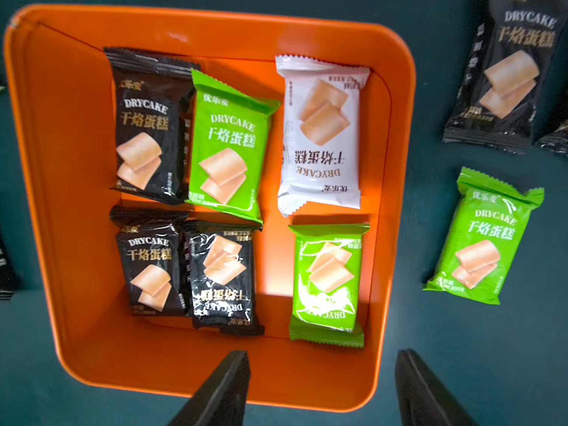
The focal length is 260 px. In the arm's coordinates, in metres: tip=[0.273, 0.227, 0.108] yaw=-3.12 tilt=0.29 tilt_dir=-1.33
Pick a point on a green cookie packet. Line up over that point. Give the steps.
Green cookie packet: at (327, 264)
Where the gripper would land: (328, 281)
Offset right in the image ≈ -0.001 m
Offset up in the image ≈ 0.011 m
Image right, in the arm's axes = (cos(yaw), sin(yaw)) = (cos(-3.12), sin(-3.12)) = (-1.000, -0.022)
Image up, in the arm's axes = (-sin(yaw), cos(yaw)) = (0.022, -1.000)
Move = offset right · image right + offset up · image up = -0.001 · (-1.000, -0.022) + 0.011 · (0.022, -1.000) = (0.001, -0.011) m
New position = tip + move = (0.273, 0.227) + (0.001, -0.011) = (0.274, 0.216) m
Distance to move = √(0.001² + (-0.011)²) = 0.011 m
Lined up before moving (within 0.02 m)? 0.011 < 0.02, so yes
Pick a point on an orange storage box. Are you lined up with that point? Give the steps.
Orange storage box: at (120, 350)
Where the gripper would land: (328, 281)
Offset right in the image ≈ -0.141 m
Offset up in the image ≈ -0.043 m
Image right, in the arm's axes = (cos(yaw), sin(yaw)) = (cos(-3.12), sin(-3.12)) = (-1.000, -0.022)
Image up, in the arm's axes = (-sin(yaw), cos(yaw)) = (0.022, -1.000)
Move = offset right · image right + offset up · image up = -0.141 · (-1.000, -0.022) + (-0.043) · (0.022, -1.000) = (0.140, 0.046) m
New position = tip + move = (0.273, 0.227) + (0.140, 0.046) = (0.413, 0.273) m
Distance to move = √(0.140² + 0.046²) = 0.147 m
Lined up (within 0.02 m)? 0.147 ≥ 0.02, so no
